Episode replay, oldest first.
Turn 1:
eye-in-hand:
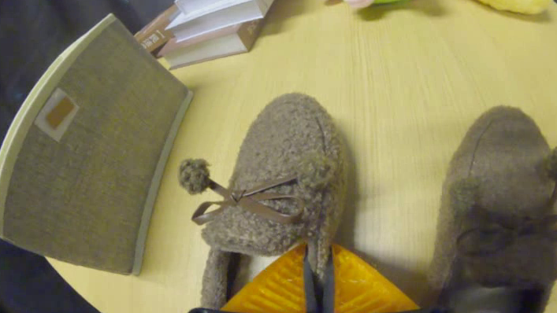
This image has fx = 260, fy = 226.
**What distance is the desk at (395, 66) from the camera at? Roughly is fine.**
approximately 9 inches

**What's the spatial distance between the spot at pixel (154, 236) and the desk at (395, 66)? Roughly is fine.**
approximately 13 inches

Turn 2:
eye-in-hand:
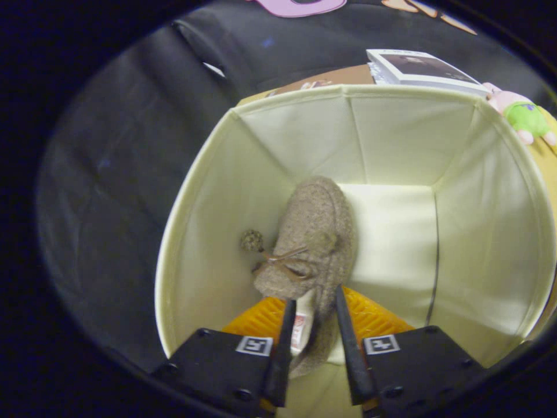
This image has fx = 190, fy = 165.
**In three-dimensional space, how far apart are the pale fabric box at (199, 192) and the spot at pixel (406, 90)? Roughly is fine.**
approximately 7 inches

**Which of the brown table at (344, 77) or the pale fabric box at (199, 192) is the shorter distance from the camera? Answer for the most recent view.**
the pale fabric box

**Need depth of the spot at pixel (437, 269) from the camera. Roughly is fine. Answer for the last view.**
approximately 5 inches

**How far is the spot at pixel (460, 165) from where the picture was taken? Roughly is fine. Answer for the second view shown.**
approximately 4 inches

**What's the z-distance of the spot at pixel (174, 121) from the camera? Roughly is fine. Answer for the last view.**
approximately 20 inches

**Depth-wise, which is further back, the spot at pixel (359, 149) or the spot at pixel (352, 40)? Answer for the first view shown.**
the spot at pixel (352, 40)

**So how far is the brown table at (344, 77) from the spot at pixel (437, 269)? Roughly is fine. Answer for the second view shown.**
approximately 17 inches

